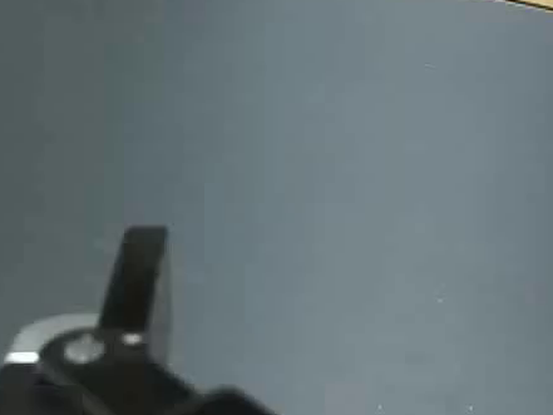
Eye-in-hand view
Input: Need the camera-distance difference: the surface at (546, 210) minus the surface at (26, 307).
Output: -9.8 centimeters
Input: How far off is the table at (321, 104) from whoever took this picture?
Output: 64.1 centimeters
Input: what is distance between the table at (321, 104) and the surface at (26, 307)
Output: 28.9 centimeters
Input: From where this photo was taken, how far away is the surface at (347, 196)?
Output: 65.5 centimeters
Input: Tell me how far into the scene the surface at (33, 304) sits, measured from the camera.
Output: 72.8 centimeters
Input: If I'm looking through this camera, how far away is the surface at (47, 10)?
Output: 65.8 centimeters
